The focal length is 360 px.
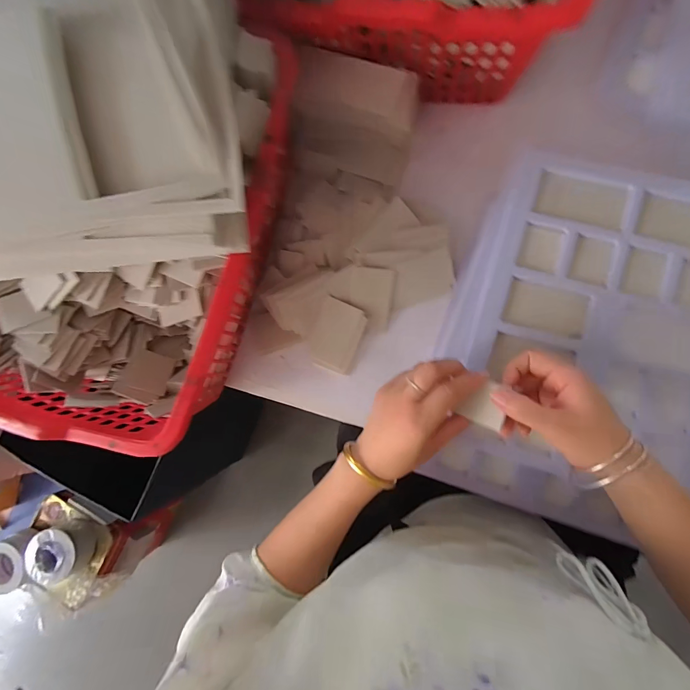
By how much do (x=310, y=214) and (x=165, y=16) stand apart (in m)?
0.251

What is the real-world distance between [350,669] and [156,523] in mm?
1149

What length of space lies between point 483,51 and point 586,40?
0.197 meters

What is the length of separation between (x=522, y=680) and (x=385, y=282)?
1.277 ft

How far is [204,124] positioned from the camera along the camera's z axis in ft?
0.991

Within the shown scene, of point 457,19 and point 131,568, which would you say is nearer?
point 457,19

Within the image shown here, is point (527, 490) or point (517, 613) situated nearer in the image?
point (517, 613)

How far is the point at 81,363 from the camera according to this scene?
43.5 centimetres

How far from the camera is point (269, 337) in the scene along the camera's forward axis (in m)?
0.513

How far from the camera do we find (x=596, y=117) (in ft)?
1.526

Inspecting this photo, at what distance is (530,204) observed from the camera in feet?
1.355

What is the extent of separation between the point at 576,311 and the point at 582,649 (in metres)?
0.309

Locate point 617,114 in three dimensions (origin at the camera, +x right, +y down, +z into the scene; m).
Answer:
(0.349, -0.296, 0.459)

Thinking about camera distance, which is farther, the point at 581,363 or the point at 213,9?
the point at 581,363

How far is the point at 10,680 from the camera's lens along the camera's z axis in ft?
4.333

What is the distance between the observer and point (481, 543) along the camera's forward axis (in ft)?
1.171

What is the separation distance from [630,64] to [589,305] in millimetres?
336

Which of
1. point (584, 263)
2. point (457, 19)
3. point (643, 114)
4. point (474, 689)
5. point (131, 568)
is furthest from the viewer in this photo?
point (131, 568)

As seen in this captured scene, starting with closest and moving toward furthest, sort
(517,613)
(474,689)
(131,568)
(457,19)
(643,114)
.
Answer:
(474,689), (517,613), (457,19), (643,114), (131,568)

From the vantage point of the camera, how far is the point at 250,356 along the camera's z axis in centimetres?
52.1

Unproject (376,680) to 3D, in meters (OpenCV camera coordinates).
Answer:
(0.019, 0.200, 0.214)

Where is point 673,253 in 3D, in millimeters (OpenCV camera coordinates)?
(355, -99, 387)

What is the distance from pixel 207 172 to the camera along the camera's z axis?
30.9 cm
